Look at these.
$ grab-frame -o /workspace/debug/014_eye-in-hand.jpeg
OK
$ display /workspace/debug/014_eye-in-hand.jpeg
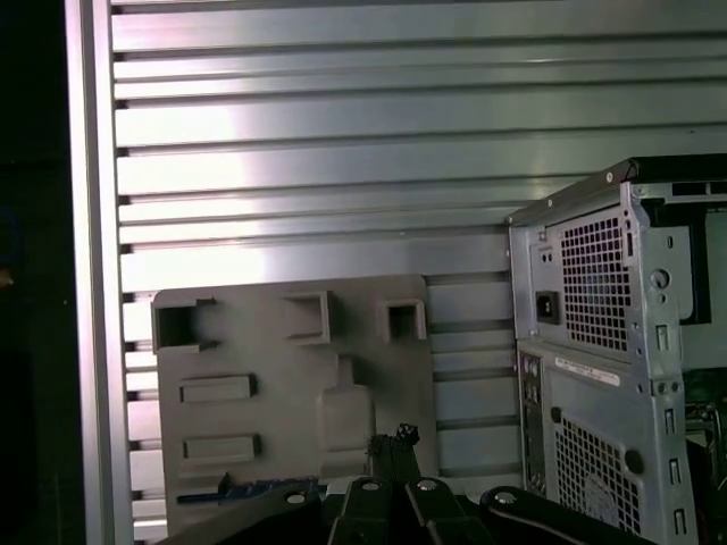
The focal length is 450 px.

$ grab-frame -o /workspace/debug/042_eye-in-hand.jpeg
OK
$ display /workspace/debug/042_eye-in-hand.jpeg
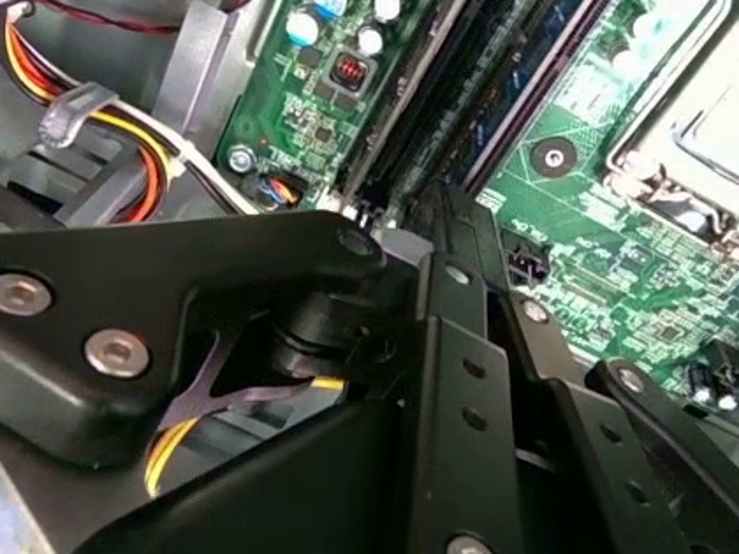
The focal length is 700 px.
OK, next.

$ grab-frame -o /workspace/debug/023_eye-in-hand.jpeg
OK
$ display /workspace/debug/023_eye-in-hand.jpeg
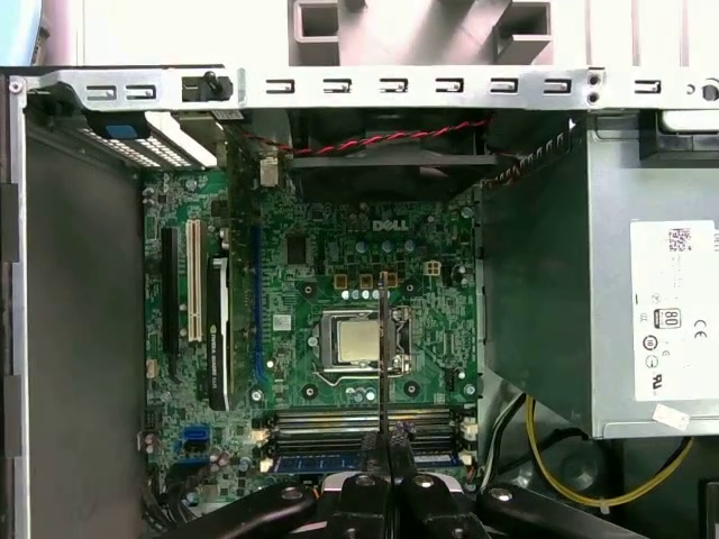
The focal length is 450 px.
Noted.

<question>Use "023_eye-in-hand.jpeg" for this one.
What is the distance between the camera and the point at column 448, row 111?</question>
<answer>18.1cm</answer>
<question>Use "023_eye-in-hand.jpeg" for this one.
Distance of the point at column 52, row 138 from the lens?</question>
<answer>22.7cm</answer>
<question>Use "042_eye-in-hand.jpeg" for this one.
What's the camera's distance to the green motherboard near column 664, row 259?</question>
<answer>19.7cm</answer>
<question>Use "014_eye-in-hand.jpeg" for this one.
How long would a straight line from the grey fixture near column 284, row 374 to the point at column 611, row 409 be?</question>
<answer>22.8cm</answer>
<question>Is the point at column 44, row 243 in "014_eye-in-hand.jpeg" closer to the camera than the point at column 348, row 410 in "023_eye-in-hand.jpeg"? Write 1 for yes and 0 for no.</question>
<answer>0</answer>
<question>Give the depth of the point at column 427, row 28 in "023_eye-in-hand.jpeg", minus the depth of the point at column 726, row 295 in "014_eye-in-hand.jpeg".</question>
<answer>12.2cm</answer>
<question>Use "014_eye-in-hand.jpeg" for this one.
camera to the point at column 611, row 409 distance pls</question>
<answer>23.1cm</answer>
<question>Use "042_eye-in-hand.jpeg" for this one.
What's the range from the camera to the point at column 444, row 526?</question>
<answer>6.8cm</answer>
